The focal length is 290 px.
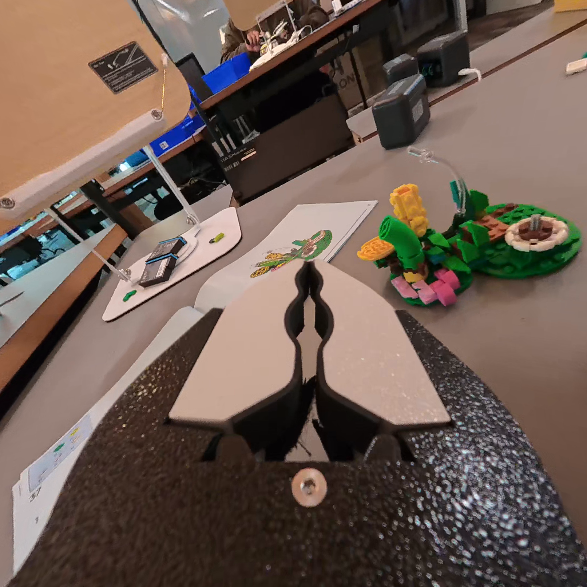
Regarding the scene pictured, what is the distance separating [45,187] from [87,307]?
0.232 metres

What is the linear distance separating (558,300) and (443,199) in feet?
0.451

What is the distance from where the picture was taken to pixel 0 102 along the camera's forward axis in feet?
1.045

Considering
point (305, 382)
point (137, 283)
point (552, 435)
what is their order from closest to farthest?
point (552, 435) → point (305, 382) → point (137, 283)

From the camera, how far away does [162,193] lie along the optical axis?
253.2 cm

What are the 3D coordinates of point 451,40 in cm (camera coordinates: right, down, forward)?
(23.8, -38.1, 41.7)

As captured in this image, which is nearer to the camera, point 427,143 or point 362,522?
point 362,522

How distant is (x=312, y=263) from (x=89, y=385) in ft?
1.025

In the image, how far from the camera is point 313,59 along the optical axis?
4.559 ft

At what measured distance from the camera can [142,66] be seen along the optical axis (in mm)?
380

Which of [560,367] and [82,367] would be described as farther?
[82,367]

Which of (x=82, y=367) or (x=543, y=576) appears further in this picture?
(x=82, y=367)

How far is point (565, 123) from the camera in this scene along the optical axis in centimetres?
25.0

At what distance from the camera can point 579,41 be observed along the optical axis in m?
0.349

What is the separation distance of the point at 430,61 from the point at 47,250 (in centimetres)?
343.4

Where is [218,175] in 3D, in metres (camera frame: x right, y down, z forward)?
(-0.487, -0.770, 1.913)

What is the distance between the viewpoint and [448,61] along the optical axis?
43.1cm

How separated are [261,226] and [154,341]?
19.5cm

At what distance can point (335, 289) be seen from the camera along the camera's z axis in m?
0.104

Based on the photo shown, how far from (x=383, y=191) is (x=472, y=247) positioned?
17.0 cm

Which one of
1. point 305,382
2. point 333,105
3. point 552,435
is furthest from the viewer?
point 333,105

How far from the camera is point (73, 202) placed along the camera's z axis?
6.392 ft

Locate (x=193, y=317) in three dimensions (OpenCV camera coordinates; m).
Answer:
(-0.100, 0.024, 0.301)
